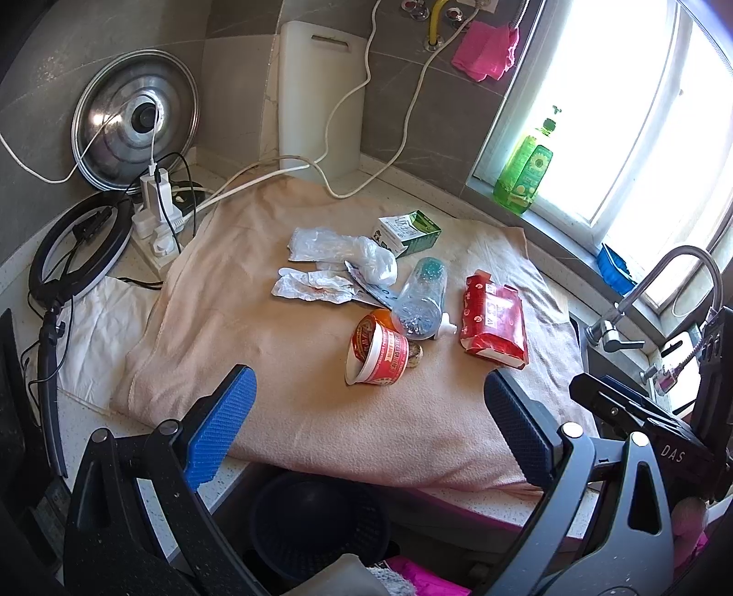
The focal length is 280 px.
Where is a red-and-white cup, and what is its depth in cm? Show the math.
Position in the image: (380, 353)
Edges: (375, 384), (380, 323)
Apparent size = sqrt((380 - 375)**2 + (384 - 323)**2) = 61 px
Real size ~ 6.0 cm
Depth = focal length * real size / apparent size = 280 * 6.0 / 61 = 27.5 cm
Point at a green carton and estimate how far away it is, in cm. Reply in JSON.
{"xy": [408, 234], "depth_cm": 45.2}
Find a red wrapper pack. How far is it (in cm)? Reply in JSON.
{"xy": [495, 317], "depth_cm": 35.4}
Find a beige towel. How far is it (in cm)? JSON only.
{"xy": [257, 321], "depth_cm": 31.0}
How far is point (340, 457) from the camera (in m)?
0.231
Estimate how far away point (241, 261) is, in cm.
36.4
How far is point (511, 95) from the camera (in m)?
0.507
